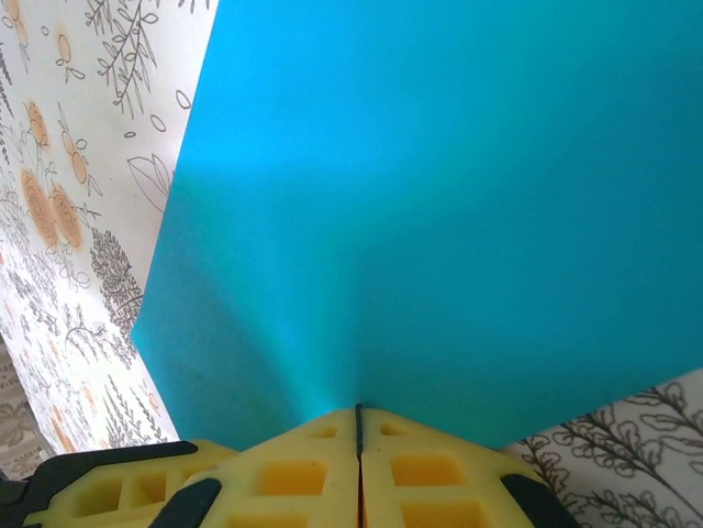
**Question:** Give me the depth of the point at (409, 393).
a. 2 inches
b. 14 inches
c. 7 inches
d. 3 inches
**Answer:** d

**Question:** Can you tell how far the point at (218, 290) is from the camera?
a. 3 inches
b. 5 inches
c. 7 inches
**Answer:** b

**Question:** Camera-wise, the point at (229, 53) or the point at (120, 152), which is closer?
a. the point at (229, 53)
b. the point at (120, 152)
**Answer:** a

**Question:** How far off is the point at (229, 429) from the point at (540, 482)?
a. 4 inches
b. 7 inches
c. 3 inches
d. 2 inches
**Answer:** a

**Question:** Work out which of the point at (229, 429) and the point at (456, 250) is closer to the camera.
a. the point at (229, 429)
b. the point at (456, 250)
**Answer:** b

